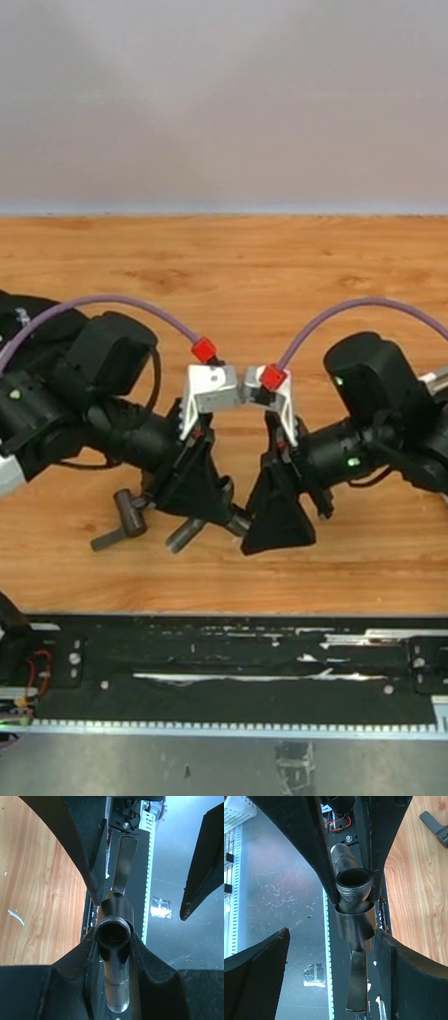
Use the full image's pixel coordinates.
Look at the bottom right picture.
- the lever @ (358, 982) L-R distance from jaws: Right: 1.8 centimeters
